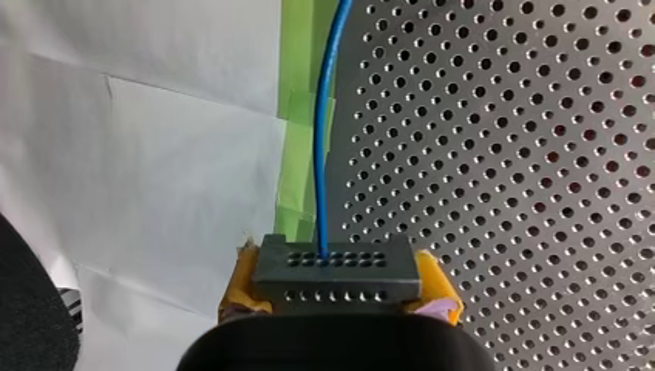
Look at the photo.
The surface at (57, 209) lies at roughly 0.553 m from the camera.
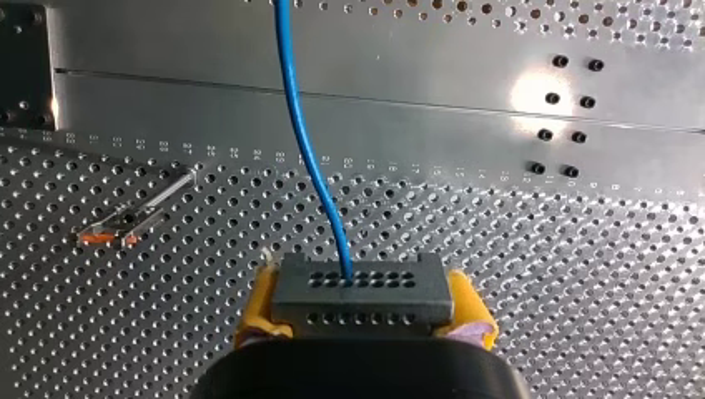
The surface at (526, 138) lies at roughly 0.435 m from the camera.
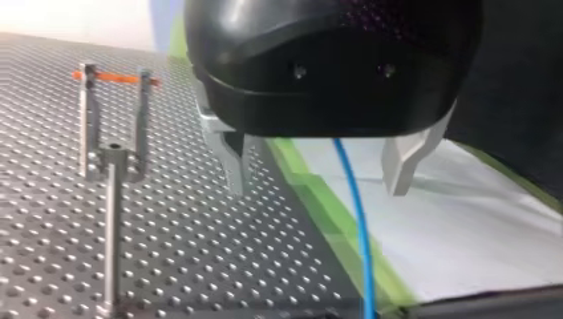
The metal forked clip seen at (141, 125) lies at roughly 0.216 m from the camera.
